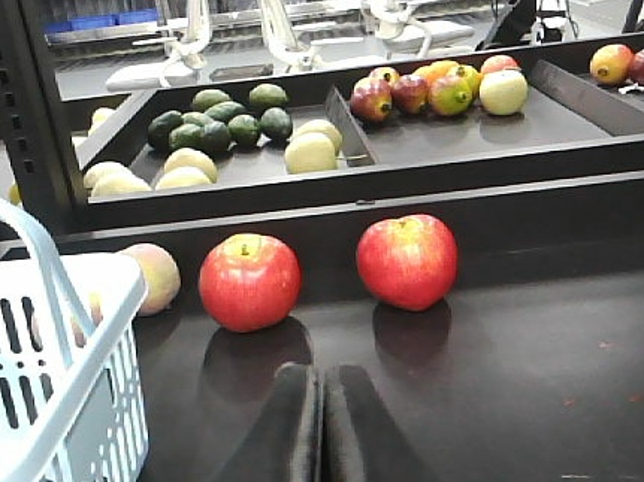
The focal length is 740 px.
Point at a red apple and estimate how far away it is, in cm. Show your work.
Location: (407, 257)
Opposite edges: (359, 271), (455, 257)
Apparent span = √((455 − 359)² + (271 − 257)²) = 97 px
Real span ≈ 9.3 cm
Depth = focal length × real span / apparent span = 740 × 9.3 / 97 = 70.9 cm
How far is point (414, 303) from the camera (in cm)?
70.4
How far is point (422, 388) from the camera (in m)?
0.602
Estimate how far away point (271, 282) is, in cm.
68.9
